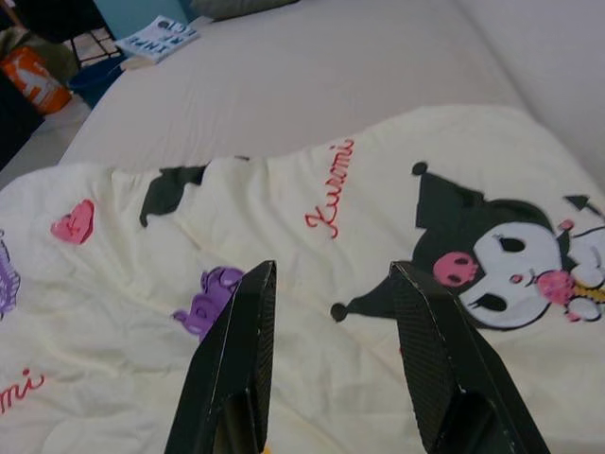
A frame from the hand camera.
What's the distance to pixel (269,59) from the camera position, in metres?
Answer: About 0.920 metres from the camera.
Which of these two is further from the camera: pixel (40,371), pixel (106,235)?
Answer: Pixel (106,235), I'd say.
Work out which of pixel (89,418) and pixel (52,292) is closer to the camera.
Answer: Pixel (89,418) is closest.
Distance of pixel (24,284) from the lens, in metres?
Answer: The camera is 0.503 metres from pixel (24,284).
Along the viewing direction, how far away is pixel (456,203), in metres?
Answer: 0.419 metres from the camera.
